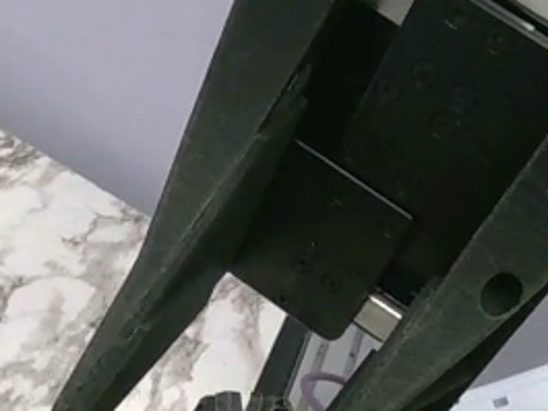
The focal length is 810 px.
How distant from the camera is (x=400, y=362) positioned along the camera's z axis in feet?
0.549

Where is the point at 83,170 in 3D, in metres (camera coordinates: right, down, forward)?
(-0.184, -0.032, 0.799)

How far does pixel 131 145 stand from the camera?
30.52 inches

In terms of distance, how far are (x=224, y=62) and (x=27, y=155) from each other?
610mm

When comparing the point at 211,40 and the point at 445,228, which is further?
the point at 211,40

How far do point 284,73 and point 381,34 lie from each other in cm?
2.5

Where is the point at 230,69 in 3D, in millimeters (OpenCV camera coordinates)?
(-9, -29, 179)

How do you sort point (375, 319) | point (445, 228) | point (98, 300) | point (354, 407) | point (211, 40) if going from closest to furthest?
point (354, 407)
point (445, 228)
point (375, 319)
point (98, 300)
point (211, 40)

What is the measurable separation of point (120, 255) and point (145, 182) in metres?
0.103

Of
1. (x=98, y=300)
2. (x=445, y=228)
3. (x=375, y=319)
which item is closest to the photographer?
(x=445, y=228)

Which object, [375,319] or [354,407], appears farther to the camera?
[375,319]

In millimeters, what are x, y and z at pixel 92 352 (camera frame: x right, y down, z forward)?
(-39, 31, 171)

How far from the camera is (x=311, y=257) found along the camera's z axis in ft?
0.696

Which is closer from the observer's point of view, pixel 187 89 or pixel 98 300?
pixel 98 300

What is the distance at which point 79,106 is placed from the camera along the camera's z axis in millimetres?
768

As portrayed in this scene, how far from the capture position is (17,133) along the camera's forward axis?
2.618 ft

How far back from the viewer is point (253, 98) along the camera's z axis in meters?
0.177

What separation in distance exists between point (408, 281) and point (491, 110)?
0.159ft

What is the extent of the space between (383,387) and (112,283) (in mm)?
536

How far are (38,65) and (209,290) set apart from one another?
1.975 ft

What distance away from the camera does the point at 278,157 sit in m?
0.197

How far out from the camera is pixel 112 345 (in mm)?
170

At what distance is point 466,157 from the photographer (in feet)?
0.594
